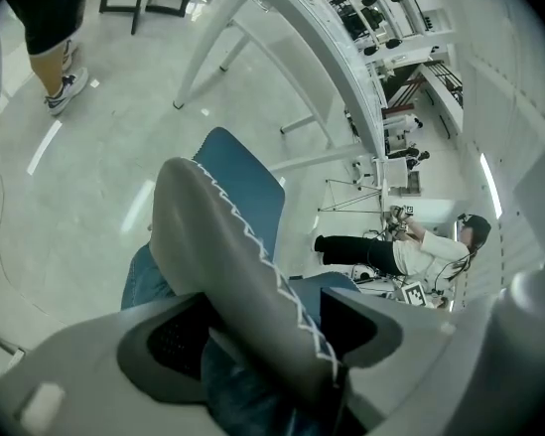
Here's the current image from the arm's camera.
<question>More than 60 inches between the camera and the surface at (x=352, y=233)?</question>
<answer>yes</answer>
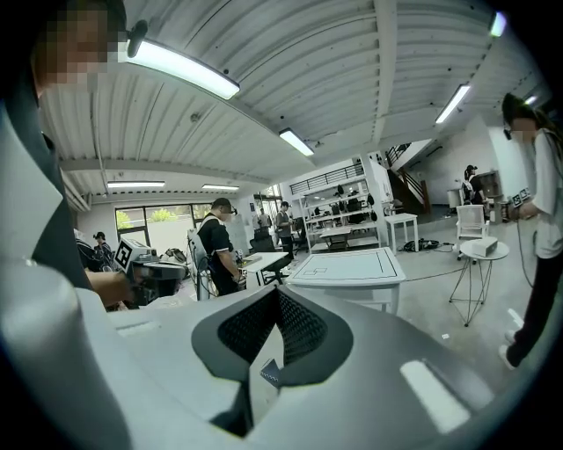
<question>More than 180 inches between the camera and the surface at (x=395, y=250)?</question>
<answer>no</answer>
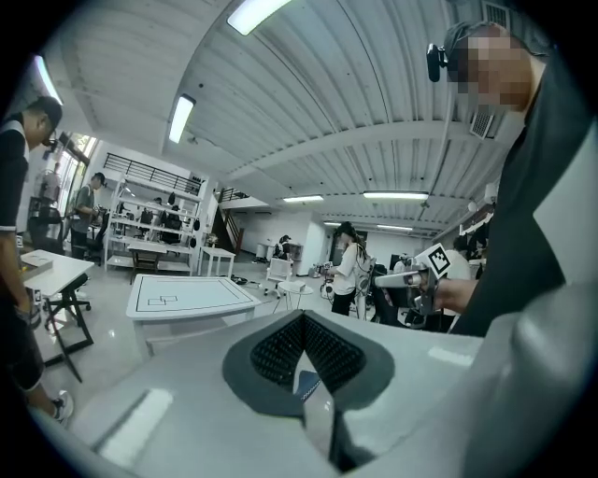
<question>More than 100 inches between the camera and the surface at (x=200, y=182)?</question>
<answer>yes</answer>
